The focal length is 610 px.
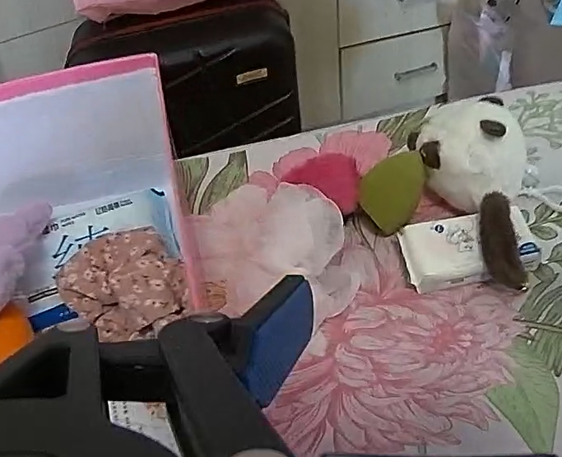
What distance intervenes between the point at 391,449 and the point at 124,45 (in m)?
0.73

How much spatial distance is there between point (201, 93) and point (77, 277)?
59.0cm

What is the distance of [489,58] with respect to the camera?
114.1cm

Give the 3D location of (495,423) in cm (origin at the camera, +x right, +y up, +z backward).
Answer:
(10.9, -10.7, -30.3)

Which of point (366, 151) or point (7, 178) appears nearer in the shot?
point (7, 178)

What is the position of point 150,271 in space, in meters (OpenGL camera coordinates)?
(-0.068, -0.023, -0.314)

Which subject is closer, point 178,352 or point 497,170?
point 178,352

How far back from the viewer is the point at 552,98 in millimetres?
498

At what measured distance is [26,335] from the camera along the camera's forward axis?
33.0 centimetres

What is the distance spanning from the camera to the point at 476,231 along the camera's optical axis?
1.215 feet

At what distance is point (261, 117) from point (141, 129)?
0.55m

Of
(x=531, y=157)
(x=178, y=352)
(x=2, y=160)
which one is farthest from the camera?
(x=531, y=157)

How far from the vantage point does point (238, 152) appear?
0.47 meters

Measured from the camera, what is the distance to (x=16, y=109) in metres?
0.38

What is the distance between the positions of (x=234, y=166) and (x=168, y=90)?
0.45m

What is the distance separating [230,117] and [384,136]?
1.605 feet

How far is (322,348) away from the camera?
352 millimetres

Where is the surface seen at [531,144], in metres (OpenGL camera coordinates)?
(0.197, 0.065, -0.456)

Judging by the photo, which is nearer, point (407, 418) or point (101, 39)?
point (407, 418)

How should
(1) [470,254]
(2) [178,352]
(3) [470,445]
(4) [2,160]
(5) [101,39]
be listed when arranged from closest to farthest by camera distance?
(2) [178,352] < (3) [470,445] < (1) [470,254] < (4) [2,160] < (5) [101,39]

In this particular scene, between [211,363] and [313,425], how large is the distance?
241 millimetres

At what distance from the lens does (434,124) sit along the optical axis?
0.39 metres

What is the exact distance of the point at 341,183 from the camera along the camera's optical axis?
0.39 meters
